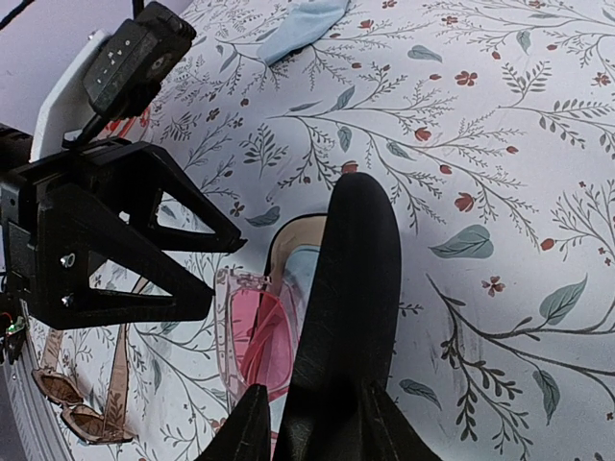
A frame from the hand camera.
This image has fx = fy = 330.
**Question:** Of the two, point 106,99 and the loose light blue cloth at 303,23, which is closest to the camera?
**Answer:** I'd say point 106,99.

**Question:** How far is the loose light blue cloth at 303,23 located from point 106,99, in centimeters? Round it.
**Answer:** Around 26 cm.

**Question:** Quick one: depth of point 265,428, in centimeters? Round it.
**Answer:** 9 cm.

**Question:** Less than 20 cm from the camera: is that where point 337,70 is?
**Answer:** no

